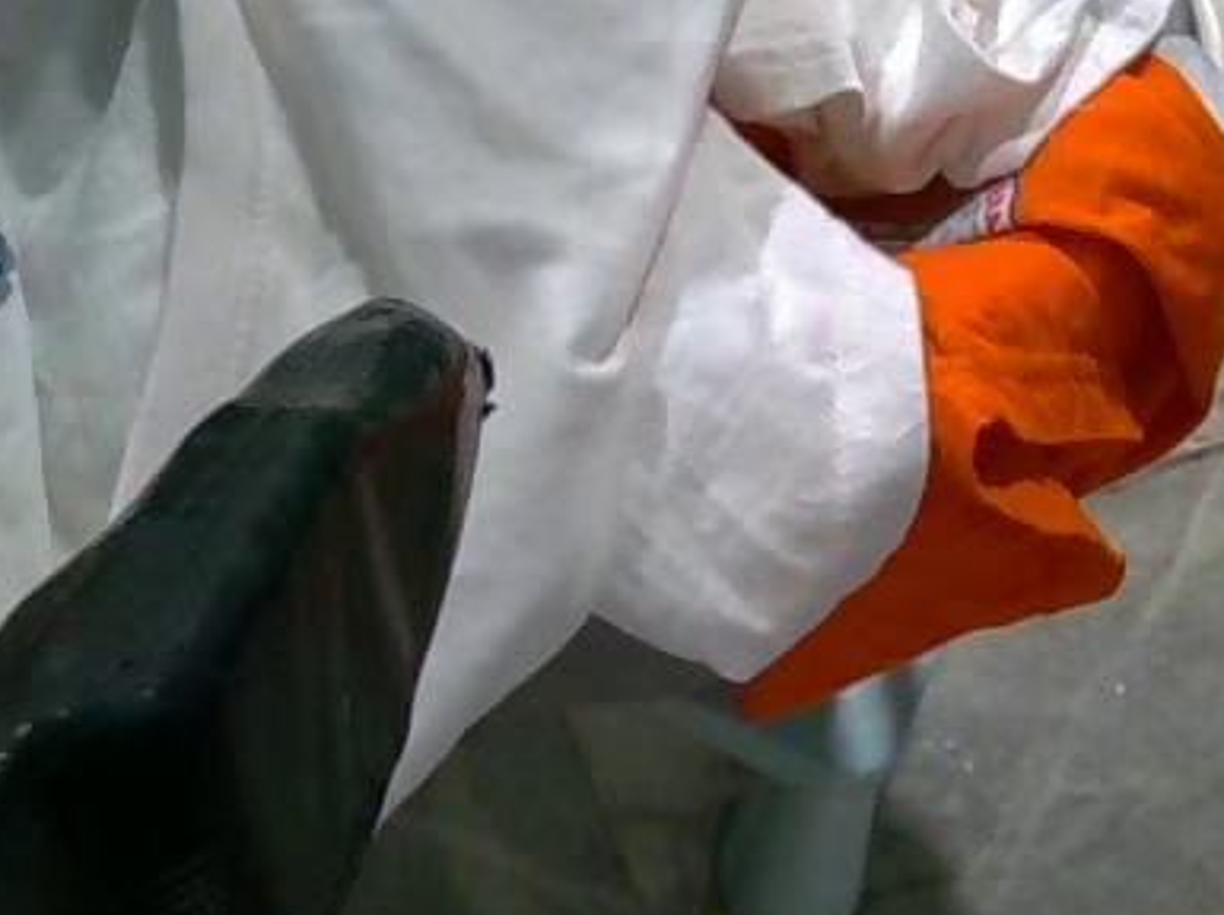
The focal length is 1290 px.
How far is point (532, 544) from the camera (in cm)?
24.5
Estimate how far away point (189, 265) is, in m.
0.24
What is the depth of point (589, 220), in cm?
25.0
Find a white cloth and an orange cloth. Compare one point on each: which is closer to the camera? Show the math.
White cloth: at (360, 14), depth ≈ 25.1 cm
Orange cloth: at (1082, 332), depth ≈ 29.0 cm
Depths: 25.1 < 29.0
Closer: white cloth
